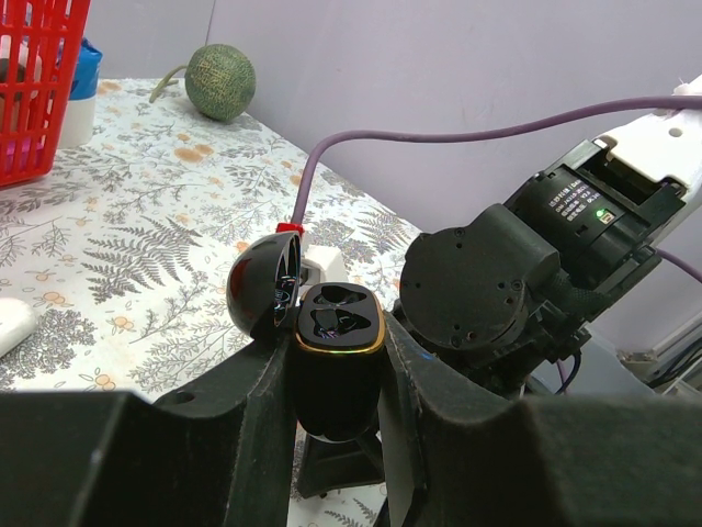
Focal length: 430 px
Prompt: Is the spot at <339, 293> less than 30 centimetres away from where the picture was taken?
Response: yes

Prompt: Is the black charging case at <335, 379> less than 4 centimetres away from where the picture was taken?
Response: no

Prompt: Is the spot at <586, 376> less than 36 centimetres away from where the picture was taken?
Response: no

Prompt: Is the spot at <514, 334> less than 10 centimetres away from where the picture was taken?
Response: no

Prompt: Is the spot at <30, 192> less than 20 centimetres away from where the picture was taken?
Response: no

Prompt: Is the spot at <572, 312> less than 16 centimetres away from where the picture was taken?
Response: no

